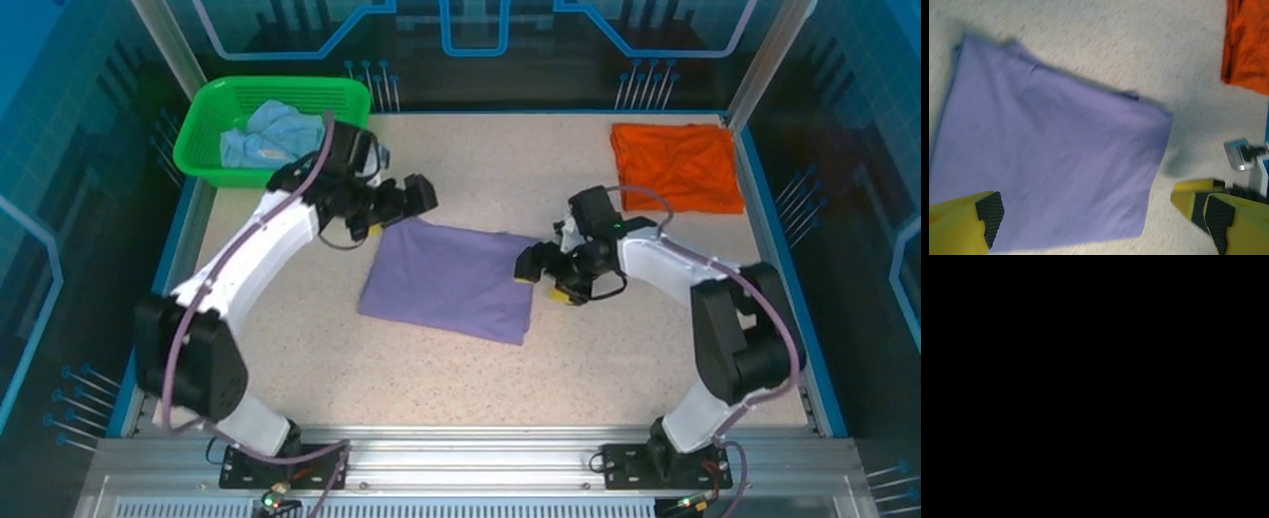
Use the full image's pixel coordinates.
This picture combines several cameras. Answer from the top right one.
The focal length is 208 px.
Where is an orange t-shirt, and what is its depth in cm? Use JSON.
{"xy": [1248, 47], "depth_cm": 46.4}
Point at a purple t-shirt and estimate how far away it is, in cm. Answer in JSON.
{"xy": [1051, 154], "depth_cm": 26.6}
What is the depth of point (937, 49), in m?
0.20
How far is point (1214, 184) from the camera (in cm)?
31.7
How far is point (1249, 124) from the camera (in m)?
0.53
